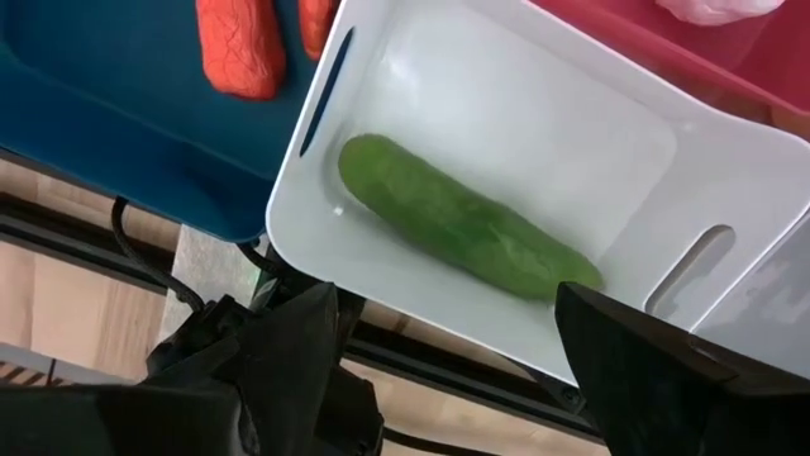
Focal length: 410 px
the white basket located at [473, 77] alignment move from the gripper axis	right by 2.4 centimetres, then up by 5.8 centimetres
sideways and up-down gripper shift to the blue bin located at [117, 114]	left by 17.2 centimetres, then up by 4.0 centimetres
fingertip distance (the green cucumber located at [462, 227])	10.6 centimetres
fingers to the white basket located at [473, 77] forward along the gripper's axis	13.8 centimetres
